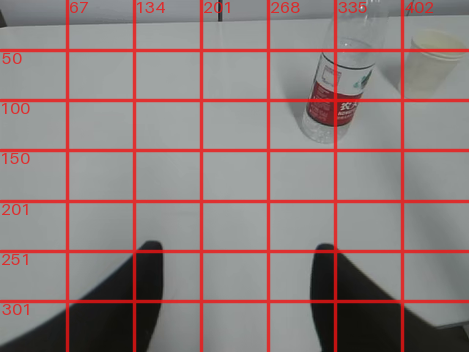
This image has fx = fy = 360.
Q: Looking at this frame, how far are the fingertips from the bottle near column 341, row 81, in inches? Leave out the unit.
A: 14.1
